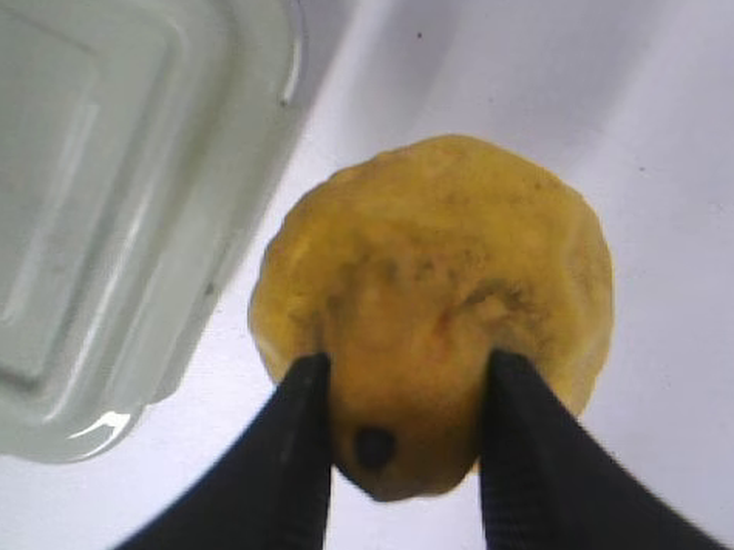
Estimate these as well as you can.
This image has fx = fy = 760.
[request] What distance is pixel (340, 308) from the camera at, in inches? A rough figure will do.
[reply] 5 inches, roughly.
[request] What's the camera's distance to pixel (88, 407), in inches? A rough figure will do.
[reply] It's roughly 8 inches from the lens.
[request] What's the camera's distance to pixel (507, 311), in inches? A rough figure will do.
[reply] Approximately 5 inches.
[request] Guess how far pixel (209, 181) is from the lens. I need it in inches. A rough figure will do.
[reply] Looks like 7 inches.
